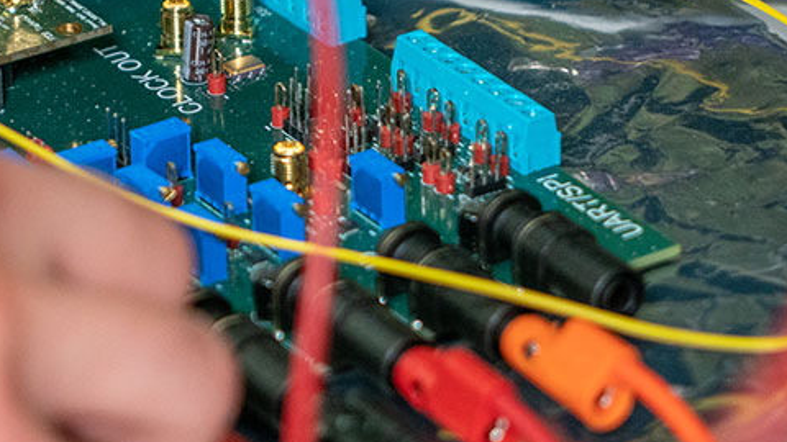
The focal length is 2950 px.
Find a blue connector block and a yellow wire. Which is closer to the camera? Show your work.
Blue connector block: at (481, 100), depth ~ 56.2 cm
Yellow wire: at (512, 290), depth ~ 50.3 cm
Depths: 50.3 < 56.2
Closer to the camera: yellow wire
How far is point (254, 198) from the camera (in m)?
0.541
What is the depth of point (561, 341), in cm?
49.3
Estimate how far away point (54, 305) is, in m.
0.425
